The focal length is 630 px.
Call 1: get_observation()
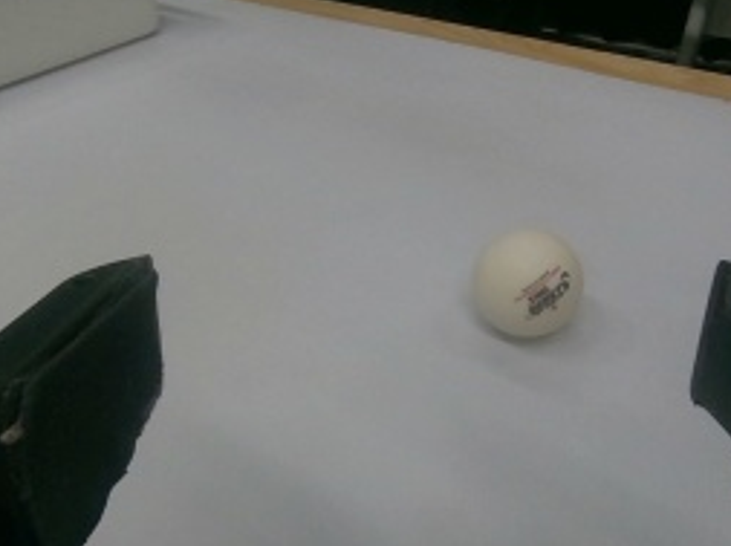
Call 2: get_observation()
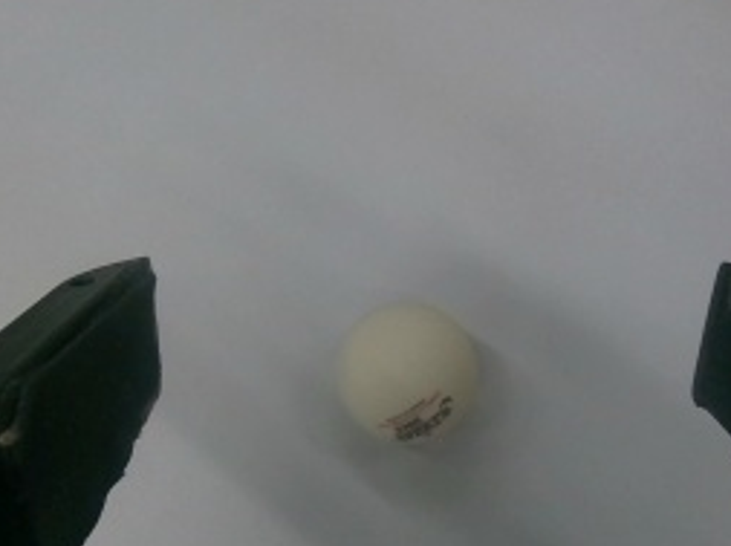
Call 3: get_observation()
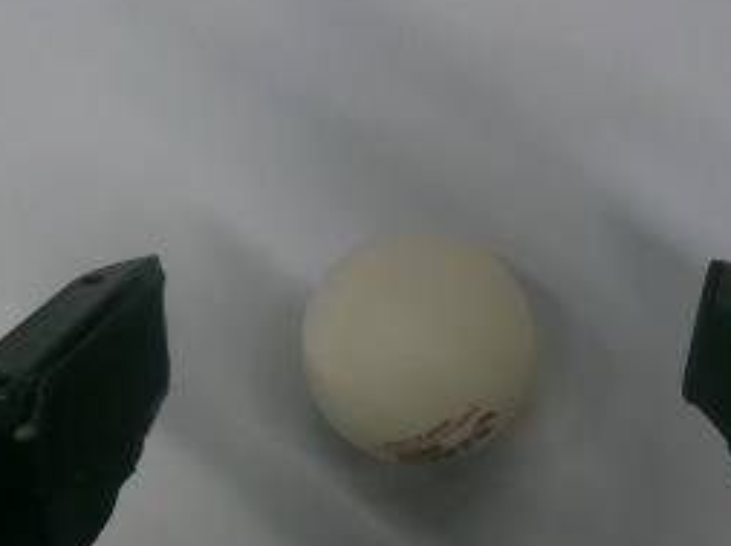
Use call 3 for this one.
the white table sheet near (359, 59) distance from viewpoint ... 14.4 centimeters
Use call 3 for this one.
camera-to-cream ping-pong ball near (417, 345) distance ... 9.4 centimeters
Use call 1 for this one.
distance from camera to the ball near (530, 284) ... 21.6 centimeters
